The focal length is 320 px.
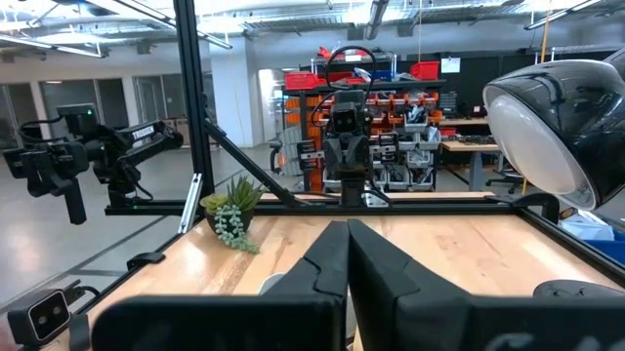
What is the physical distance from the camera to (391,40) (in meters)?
4.653

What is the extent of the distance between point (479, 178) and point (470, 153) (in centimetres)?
24.4

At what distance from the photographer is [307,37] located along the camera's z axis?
4.929 meters

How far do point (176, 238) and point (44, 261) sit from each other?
8.354 ft

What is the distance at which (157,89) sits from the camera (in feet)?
16.497

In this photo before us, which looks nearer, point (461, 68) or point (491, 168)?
point (491, 168)

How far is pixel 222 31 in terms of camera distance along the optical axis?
4930 mm

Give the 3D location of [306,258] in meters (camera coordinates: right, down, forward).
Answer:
(-0.002, 0.019, 0.075)

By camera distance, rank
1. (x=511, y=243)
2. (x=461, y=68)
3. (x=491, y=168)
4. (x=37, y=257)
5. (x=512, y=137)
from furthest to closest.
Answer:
(x=461, y=68) > (x=491, y=168) > (x=37, y=257) > (x=511, y=243) > (x=512, y=137)

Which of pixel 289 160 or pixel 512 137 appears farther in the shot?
pixel 289 160

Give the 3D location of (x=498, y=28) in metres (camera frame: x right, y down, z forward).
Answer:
(2.616, -2.112, 4.431)

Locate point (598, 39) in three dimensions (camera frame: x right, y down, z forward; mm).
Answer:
(3856, -1876, 4251)

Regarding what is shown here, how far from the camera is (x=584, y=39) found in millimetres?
4283

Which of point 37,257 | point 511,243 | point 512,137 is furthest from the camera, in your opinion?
point 37,257

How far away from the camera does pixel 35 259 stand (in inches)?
95.28

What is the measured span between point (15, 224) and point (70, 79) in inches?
108.53

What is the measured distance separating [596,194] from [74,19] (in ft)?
19.620

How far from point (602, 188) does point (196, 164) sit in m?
0.715

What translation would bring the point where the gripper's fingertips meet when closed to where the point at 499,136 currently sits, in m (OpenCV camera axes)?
(0.156, -0.056, 0.172)

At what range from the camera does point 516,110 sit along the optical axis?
0.794ft

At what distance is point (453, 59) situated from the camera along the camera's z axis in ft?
13.648

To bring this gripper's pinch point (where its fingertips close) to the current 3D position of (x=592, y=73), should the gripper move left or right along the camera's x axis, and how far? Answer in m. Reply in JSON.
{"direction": "right", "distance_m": 0.193}

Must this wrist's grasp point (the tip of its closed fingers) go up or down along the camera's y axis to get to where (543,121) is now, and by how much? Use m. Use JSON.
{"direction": "up", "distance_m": 0.058}

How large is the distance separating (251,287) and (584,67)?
17.64 inches

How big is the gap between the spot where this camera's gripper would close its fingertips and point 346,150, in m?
0.457

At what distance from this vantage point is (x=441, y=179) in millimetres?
3283

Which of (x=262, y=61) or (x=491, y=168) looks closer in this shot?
(x=491, y=168)
